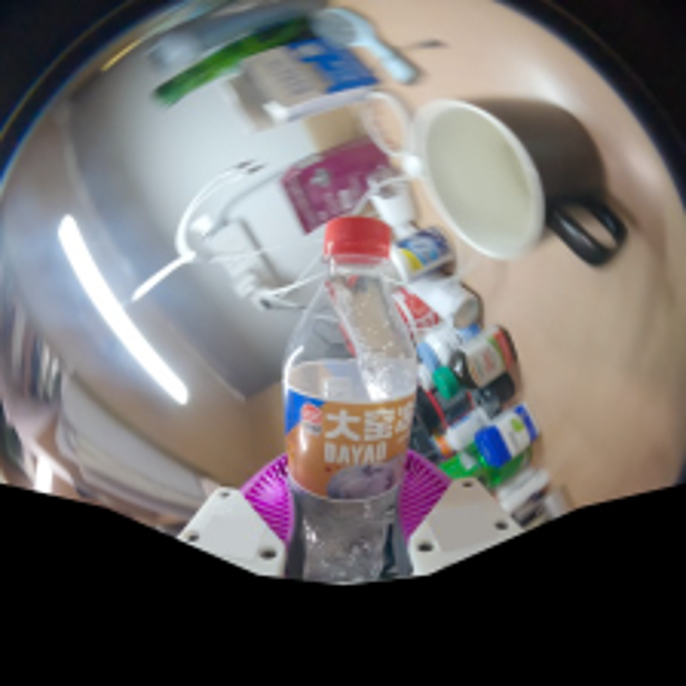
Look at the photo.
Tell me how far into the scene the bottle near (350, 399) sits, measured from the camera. 0.084 meters
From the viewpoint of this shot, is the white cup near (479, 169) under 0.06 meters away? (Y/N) N
